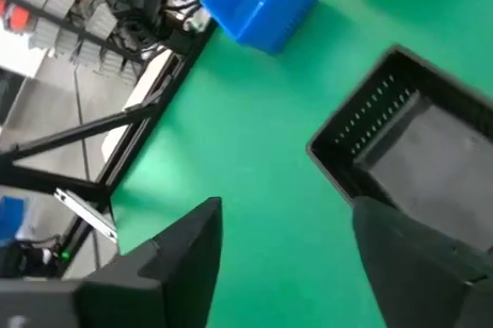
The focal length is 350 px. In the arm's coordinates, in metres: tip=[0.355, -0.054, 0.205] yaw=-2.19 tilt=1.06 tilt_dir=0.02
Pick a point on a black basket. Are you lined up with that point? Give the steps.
Black basket: at (419, 147)
Spot straight below the gripper: (487, 260)
Gap right in the picture ≈ -0.026 m
Gap up in the picture ≈ 0.093 m
Picture right, in the arm's axes = (cos(yaw), sin(yaw)) = (cos(-2.19), sin(-2.19)) = (-0.580, -0.814)
Picture up, in the arm's axes = (-sin(yaw), cos(yaw)) = (0.814, -0.580)
Move = gap right * picture right + gap up * picture up = -0.026 * (-0.580, -0.814) + 0.093 * (0.814, -0.580) = (0.091, -0.033) m
Goal = tip + move = (0.355, -0.054) + (0.091, -0.033) = (0.446, -0.087) m
Length of the move = sqrt(0.091^2 + (-0.033)^2) = 0.097 m
Lined up (within 0.02 m)? 0.097 >= 0.02, so no
